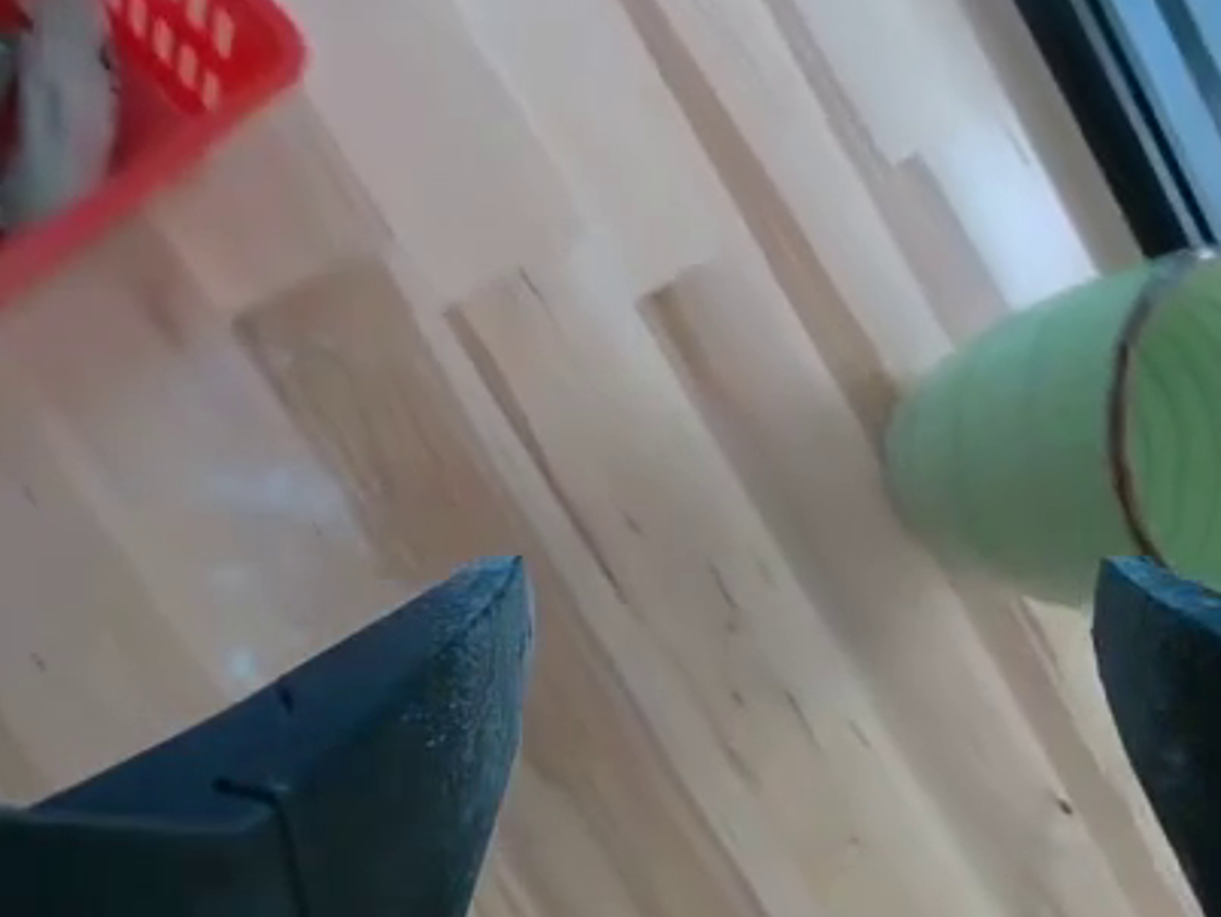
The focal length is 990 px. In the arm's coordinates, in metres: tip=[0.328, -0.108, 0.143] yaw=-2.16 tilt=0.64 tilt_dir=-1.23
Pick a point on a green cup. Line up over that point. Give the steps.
Green cup: at (1192, 408)
Where the gripper would land: (522, 576)
Error right in the picture ≈ 0.171 m
Error up in the picture ≈ 0.045 m
Picture right, in the arm's axes = (cos(yaw), sin(yaw)) = (cos(-2.16), sin(-2.16)) = (-0.556, -0.831)
Picture up, in the arm's axes = (-sin(yaw), cos(yaw)) = (0.831, -0.556)
Move = error right · picture right + error up · picture up = 0.171 · (-0.556, -0.831) + 0.045 · (0.831, -0.556) = (-0.058, -0.167) m
Target = tip + move = (0.328, -0.108) + (-0.058, -0.167) = (0.270, -0.275) m
Length of the move = √((-0.058)² + (-0.167)²) = 0.177 m
Lined up before moving (within 0.02 m)? 0.177 ≥ 0.02, so no
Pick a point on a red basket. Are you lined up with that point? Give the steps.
Red basket: at (208, 37)
Where the gripper would land: (522, 576)
Error right in the picture ≈ -0.076 m
Error up in the picture ≈ 0.109 m
Picture right, in the arm's axes = (cos(yaw), sin(yaw)) = (cos(-2.16), sin(-2.16)) = (-0.556, -0.831)
Picture up, in the arm's axes = (-sin(yaw), cos(yaw)) = (0.831, -0.556)
Move = error right · picture right + error up · picture up = -0.076 · (-0.556, -0.831) + 0.109 · (0.831, -0.556) = (0.133, 0.003) m
Target = tip + move = (0.328, -0.108) + (0.133, 0.003) = (0.461, -0.105) m
Length of the move = √(0.133² + 0.003²) = 0.133 m
Lined up (within 0.02 m)? 0.133 ≥ 0.02, so no
